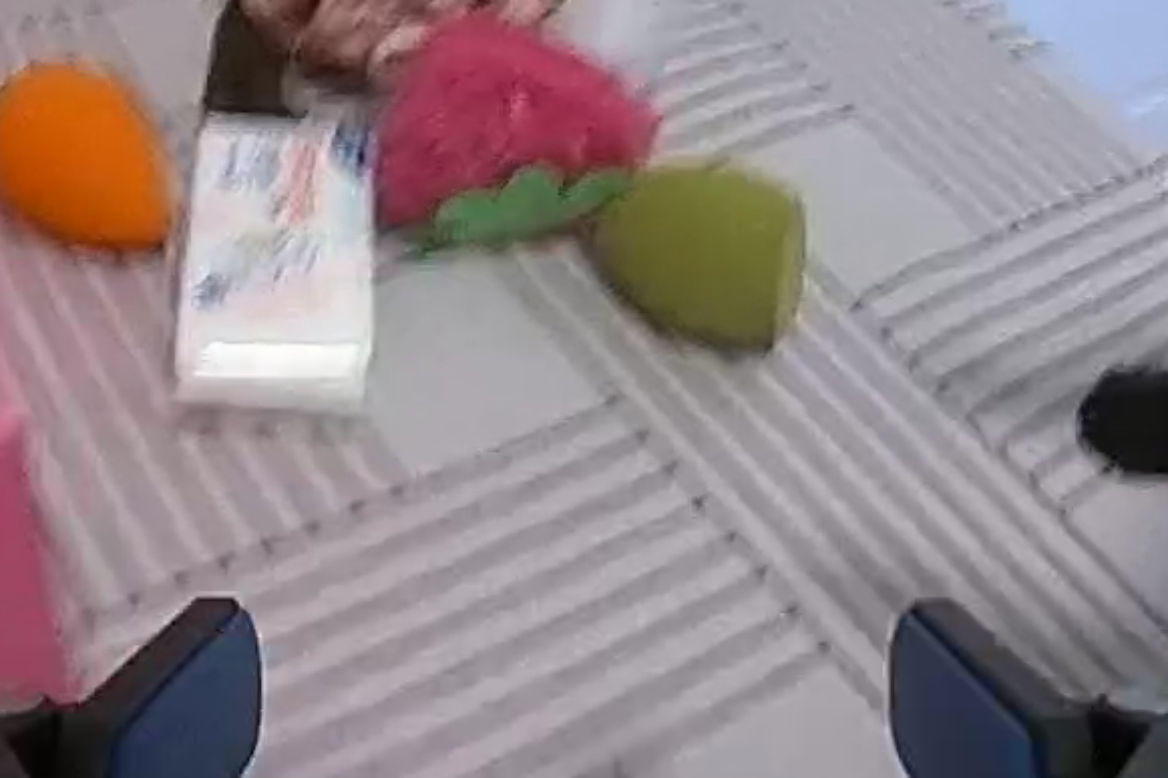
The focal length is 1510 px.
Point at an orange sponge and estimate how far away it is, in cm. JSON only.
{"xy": [69, 147], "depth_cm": 33.1}
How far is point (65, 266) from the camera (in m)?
0.347
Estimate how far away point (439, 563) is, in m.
0.302
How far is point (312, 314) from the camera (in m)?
0.319
